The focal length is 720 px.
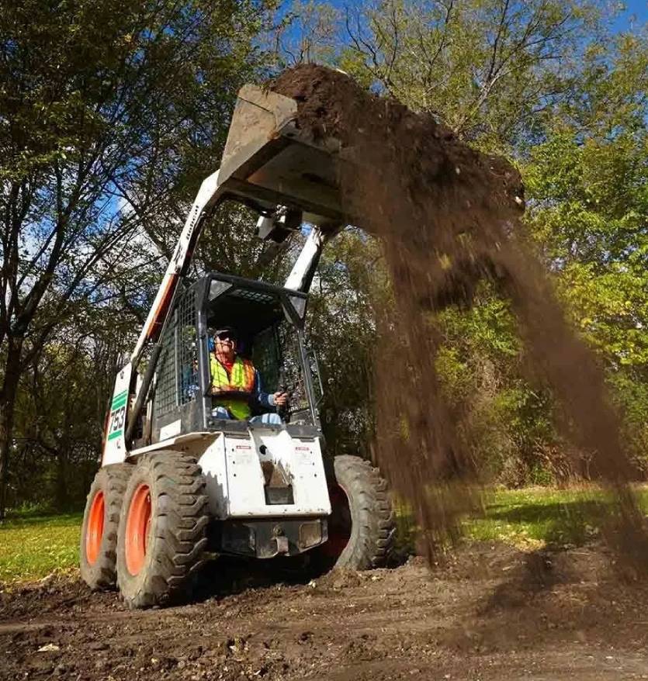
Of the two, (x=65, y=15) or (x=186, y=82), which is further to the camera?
(x=186, y=82)

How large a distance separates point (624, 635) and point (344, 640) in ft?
4.98

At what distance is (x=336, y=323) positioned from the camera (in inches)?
928

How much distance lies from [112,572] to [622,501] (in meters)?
4.27

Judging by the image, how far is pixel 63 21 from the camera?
12781 millimetres

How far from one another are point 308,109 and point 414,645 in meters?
3.67

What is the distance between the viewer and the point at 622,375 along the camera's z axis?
16.4 meters

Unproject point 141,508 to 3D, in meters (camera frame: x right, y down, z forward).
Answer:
(-1.52, 1.40, 5.96)

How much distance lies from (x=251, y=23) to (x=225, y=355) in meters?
12.1

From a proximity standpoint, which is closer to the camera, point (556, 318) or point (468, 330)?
point (556, 318)

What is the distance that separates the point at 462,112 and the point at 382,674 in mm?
21689

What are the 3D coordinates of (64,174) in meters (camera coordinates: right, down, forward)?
(-5.17, -3.31, 14.27)

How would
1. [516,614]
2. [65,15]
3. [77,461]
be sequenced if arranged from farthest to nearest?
[77,461]
[65,15]
[516,614]

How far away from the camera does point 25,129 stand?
40.9 ft

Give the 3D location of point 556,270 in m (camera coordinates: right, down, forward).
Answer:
(4.55, -1.38, 14.09)

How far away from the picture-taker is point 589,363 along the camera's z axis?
5434 mm

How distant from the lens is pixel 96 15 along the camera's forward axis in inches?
514

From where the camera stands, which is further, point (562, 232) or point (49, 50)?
point (562, 232)

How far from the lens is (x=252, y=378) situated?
21.8ft

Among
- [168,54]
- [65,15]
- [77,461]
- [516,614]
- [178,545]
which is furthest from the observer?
[77,461]

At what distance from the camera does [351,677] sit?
11.3 ft

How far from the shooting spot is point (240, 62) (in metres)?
16.0

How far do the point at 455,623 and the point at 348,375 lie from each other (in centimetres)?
1937
